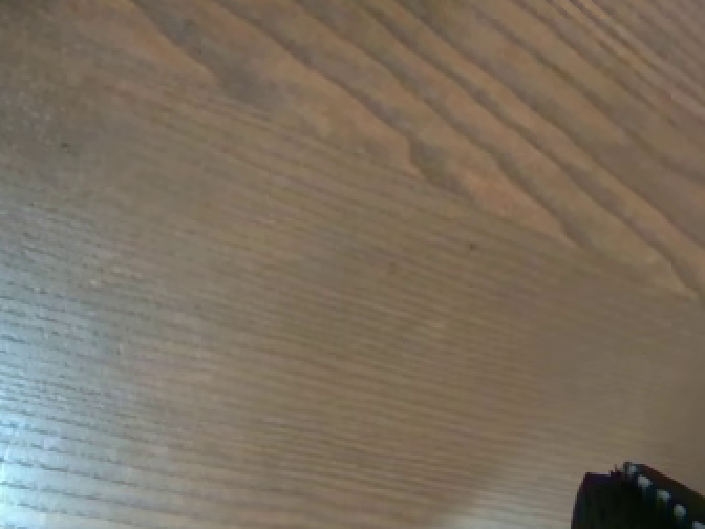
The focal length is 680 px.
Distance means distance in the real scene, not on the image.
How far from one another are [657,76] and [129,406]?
10.35 inches

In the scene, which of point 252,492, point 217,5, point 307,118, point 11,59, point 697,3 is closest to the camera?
point 11,59

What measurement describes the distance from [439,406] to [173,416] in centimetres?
12.3

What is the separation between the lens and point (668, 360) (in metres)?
0.384

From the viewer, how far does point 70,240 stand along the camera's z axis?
0.677ft

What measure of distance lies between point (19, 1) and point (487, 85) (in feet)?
0.557

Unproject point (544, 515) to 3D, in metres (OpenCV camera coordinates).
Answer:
(0.100, 0.132, 0.373)

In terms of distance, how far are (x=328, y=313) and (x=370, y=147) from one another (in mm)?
65

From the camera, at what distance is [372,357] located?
0.282 m

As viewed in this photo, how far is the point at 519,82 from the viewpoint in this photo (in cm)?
27.7

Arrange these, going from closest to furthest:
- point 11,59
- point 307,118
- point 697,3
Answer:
point 11,59
point 307,118
point 697,3

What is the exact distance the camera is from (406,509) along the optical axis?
1.048 ft

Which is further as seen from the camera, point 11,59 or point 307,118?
point 307,118

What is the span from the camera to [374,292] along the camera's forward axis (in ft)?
0.894

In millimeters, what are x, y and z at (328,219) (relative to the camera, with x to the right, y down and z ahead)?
(-10, -17, 252)

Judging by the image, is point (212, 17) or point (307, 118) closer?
point (212, 17)

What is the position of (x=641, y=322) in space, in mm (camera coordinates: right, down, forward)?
(144, 29, 362)

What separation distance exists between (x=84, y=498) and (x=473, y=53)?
0.217 m

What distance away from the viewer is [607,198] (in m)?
0.322

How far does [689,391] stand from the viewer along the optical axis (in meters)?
0.404

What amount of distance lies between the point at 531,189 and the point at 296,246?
110 mm

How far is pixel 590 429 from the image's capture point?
0.370m
